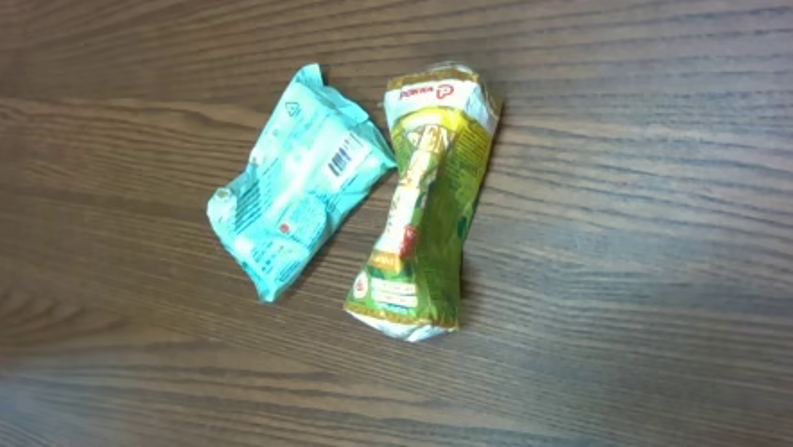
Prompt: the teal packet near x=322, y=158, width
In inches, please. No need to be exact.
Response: It measures about 3 in.

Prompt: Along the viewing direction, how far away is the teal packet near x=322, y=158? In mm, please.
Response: Looks like 337 mm.

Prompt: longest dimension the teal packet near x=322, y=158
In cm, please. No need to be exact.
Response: It's about 12 cm long.

